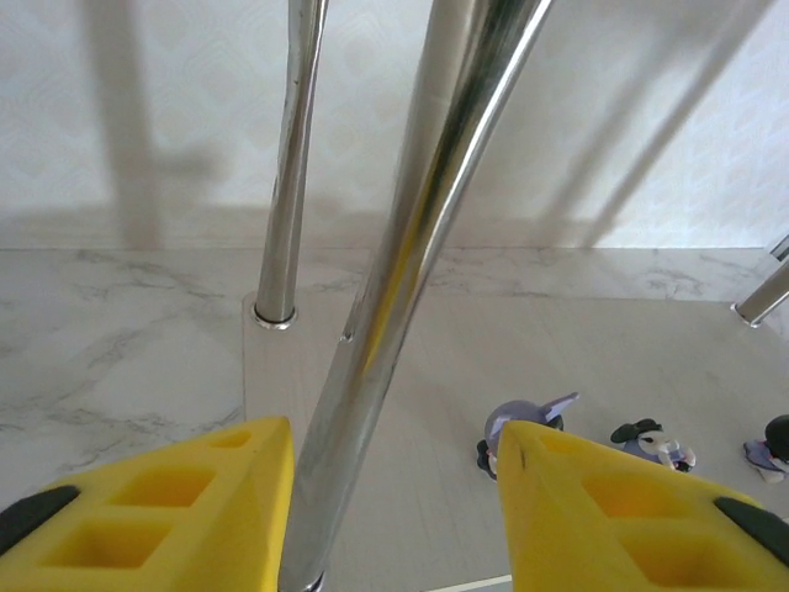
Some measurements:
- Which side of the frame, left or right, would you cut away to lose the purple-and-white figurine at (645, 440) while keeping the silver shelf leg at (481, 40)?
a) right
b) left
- a
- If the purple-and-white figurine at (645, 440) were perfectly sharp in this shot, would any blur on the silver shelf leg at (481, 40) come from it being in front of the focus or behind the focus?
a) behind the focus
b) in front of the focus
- b
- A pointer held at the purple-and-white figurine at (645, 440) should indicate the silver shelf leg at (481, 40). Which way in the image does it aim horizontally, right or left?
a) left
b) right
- a
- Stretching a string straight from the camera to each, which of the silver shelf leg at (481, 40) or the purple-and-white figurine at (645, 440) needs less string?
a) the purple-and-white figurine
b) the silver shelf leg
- b
